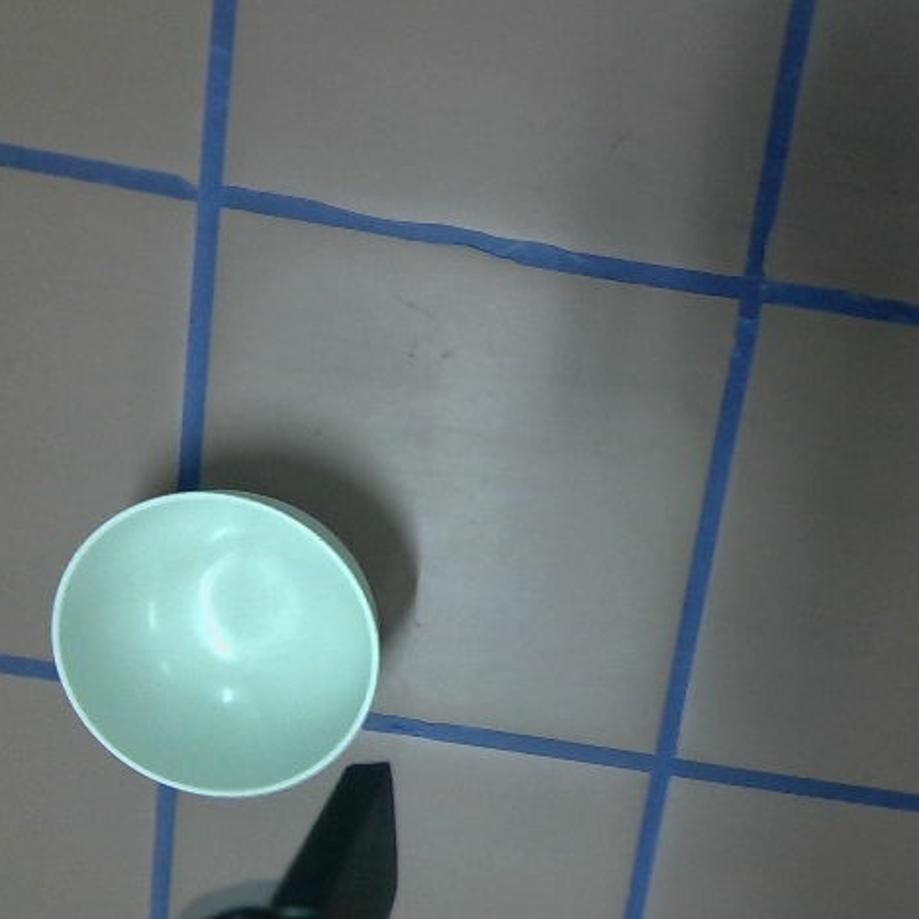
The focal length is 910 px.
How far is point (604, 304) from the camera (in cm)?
40.9
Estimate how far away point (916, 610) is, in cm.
44.1
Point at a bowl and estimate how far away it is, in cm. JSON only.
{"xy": [218, 649], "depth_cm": 43.1}
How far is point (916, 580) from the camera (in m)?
0.438
